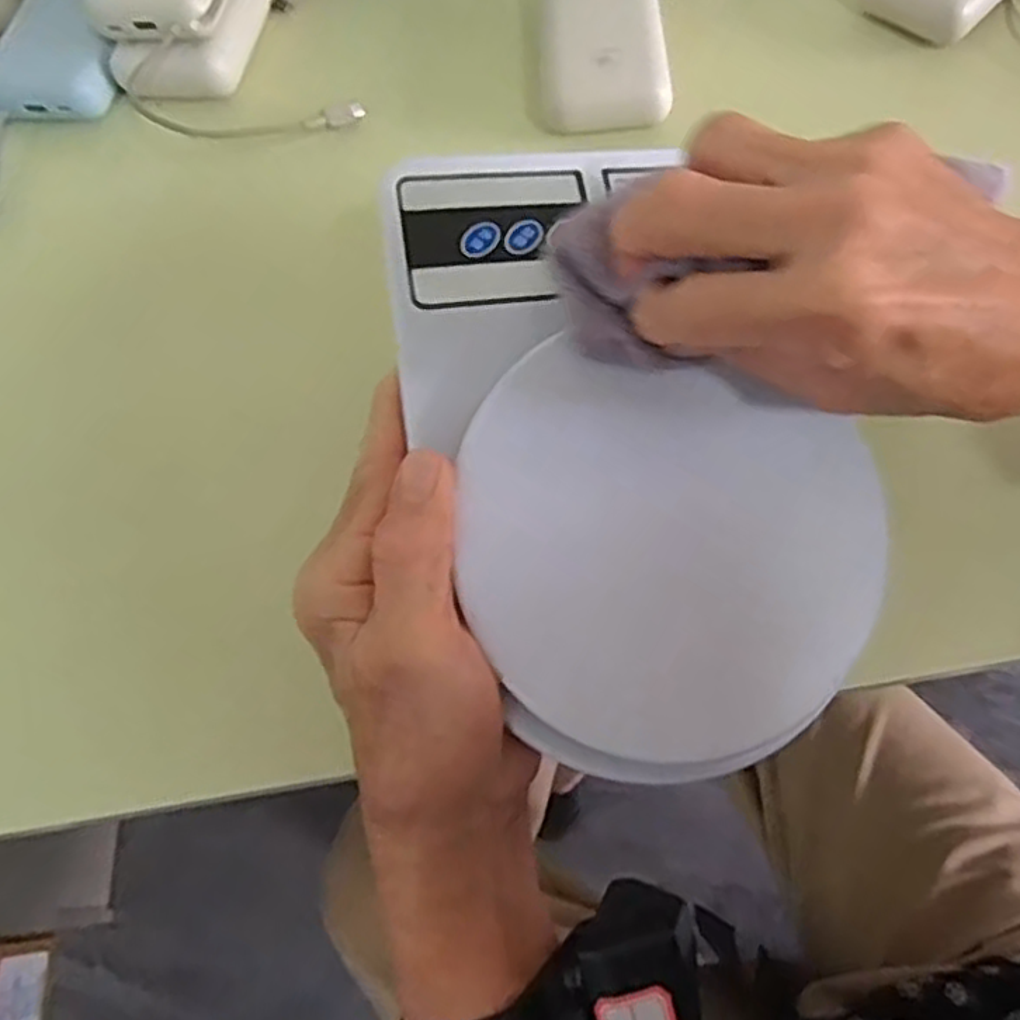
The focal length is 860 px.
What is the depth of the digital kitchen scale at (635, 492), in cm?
28.6
